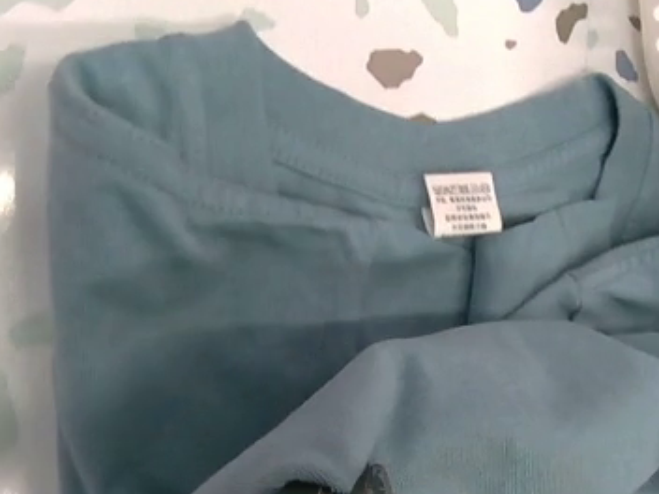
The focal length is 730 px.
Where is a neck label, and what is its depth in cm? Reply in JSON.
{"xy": [461, 204], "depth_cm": 23.7}
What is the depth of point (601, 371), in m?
0.20
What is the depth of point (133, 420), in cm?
19.0
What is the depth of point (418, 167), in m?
0.23
